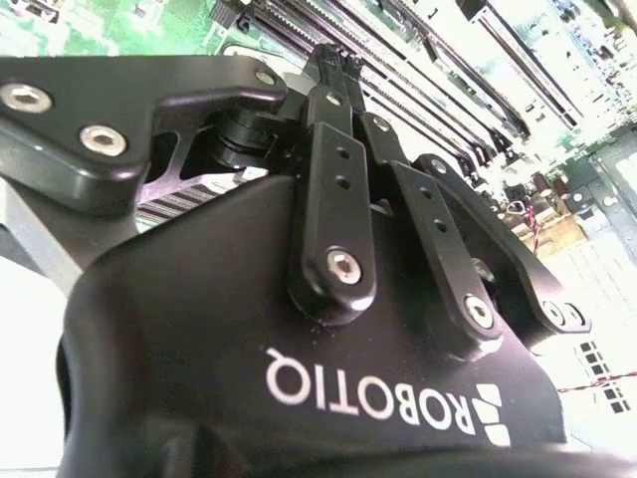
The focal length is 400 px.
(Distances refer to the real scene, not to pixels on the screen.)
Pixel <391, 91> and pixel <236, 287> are 0.13 m apart.
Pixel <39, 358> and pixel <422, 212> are 0.17 m apart.
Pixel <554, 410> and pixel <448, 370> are 0.03 m apart.
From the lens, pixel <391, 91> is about 0.17 m away.
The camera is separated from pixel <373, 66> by 0.16 m.
